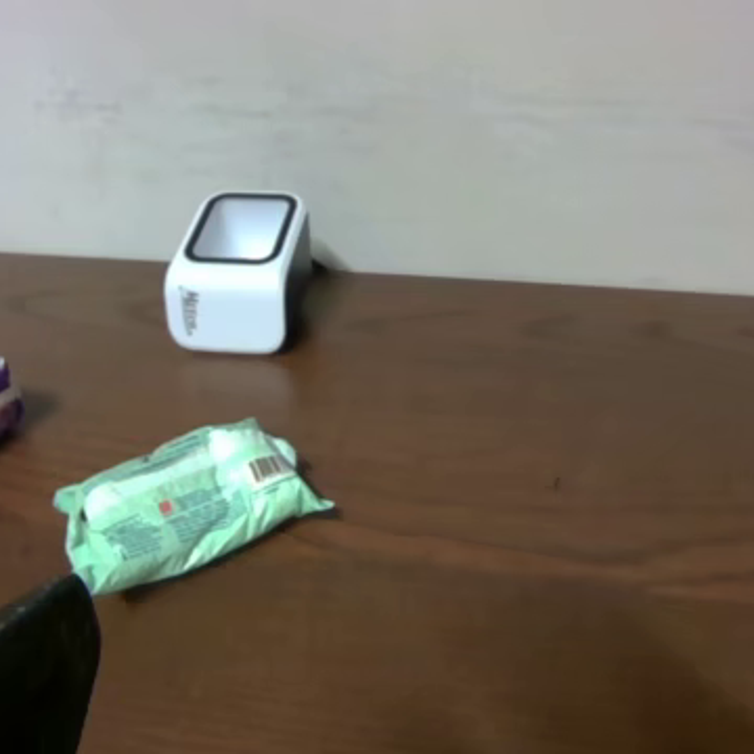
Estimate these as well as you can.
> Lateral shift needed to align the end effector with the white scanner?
0.129 m left
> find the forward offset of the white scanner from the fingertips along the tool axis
approximately 0.386 m
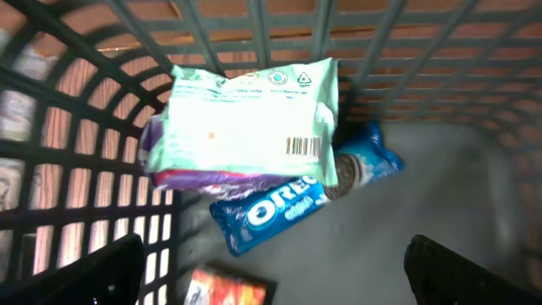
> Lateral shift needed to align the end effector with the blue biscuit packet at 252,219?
0.020 m left
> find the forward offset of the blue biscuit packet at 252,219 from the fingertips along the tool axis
approximately 0.149 m
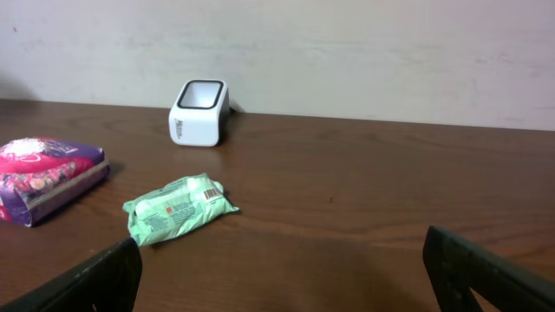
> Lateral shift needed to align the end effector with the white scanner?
0.128 m left
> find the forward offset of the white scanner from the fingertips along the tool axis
approximately 0.386 m
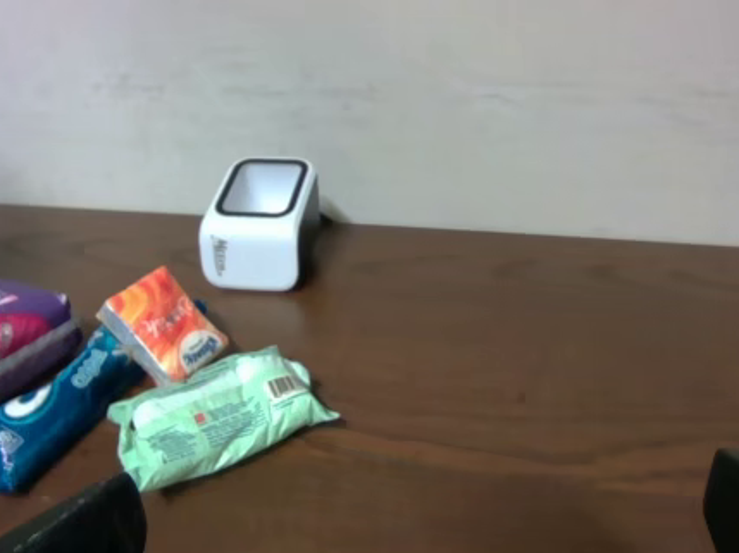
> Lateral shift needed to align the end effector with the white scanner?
0.129 m left
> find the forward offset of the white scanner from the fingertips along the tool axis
approximately 0.386 m
